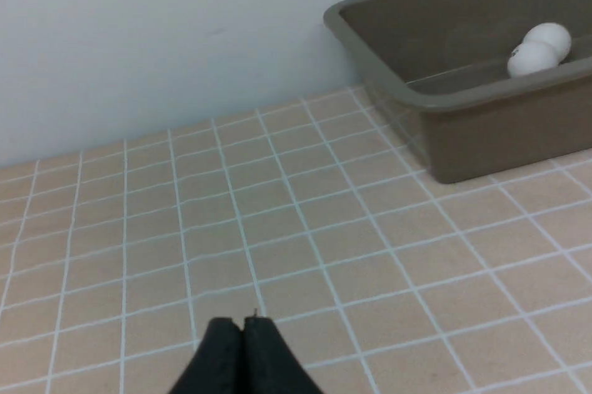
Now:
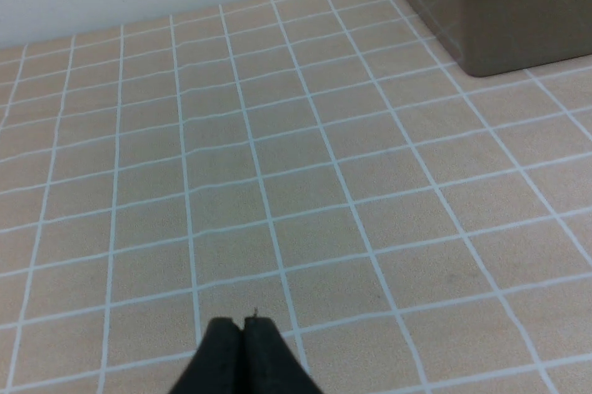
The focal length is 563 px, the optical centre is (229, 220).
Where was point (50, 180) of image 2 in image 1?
[64, 290]
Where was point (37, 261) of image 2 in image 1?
[55, 369]
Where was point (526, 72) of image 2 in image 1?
[490, 177]
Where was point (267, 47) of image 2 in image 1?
[257, 158]
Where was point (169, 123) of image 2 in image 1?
[172, 232]
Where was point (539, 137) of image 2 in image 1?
[502, 238]
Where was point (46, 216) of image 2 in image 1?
[62, 325]
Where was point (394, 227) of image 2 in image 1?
[378, 327]
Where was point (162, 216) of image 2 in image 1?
[168, 321]
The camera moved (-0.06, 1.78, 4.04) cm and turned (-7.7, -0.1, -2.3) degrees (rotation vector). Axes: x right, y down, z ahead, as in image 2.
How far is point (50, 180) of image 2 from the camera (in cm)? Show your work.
Same point in image 1: (64, 290)
Lens distortion: small
Without the rotation = (64, 290) rotated by (7.7, 0.1, 2.3) degrees = (65, 207)
Parallax in y = 207 − 180 = 27 px
Pixels from centre = 207 − 220 = -13 px
Depth = (focal length × move down − pixels from centre × move ahead) / parallax = (563 × 1.78 − (-13) × 4.04) / 27 = (1002.14 − (-52.52)) / 27 = 1054.66 / 27 = 39.1 cm
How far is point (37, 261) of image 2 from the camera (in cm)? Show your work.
Same point in image 1: (55, 369)
Lens distortion: small
Without the rotation = (55, 369) rotated by (7.7, 0.1, 2.3) degrees = (56, 283)
Parallax in y = 283 − 261 = 22 px
Pixels from centre = 283 − 220 = 63 px
Depth = (focal length × move down − pixels from centre × move ahead) / parallax = (563 × 1.78 − 63 × 4.04) / 22 = (1002.14 − 254.52) / 22 = 747.62 / 22 = 34.0 cm
